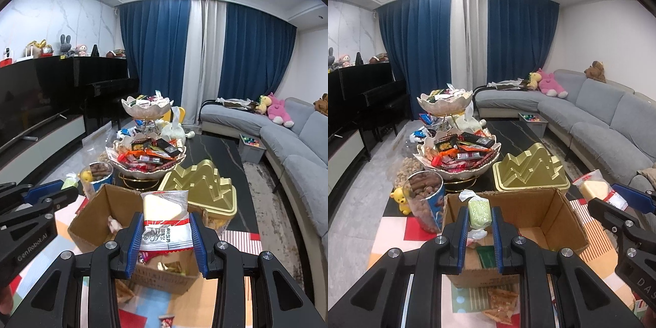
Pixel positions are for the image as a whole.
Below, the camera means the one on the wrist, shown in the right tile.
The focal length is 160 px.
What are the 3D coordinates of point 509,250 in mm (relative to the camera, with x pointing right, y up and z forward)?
(10, -46, 74)

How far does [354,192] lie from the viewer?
0.933 meters

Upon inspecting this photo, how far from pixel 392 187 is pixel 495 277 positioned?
1.151m

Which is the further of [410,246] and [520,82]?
[520,82]

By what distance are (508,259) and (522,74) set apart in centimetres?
280.3

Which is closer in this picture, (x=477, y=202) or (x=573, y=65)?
(x=477, y=202)

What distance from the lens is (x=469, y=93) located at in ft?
1.600

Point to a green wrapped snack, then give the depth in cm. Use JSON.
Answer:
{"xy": [479, 212], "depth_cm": 11.6}

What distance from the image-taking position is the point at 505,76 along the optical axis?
230.7cm

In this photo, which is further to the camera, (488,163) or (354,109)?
(354,109)

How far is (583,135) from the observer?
3.395ft

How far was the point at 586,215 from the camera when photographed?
0.417 metres

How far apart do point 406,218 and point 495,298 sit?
32.8 cm

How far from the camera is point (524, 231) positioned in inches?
14.50

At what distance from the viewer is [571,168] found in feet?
4.236

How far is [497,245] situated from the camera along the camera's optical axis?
0.079 metres

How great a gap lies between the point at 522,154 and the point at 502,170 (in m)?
0.064

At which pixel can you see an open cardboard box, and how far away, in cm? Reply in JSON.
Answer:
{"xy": [565, 217], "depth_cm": 27.6}

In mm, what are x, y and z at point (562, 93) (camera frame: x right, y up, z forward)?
(1027, 1006, 1894)

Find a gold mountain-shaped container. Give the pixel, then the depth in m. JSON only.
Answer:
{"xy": [532, 169], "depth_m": 0.365}

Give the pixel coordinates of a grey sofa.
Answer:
(620, 131)
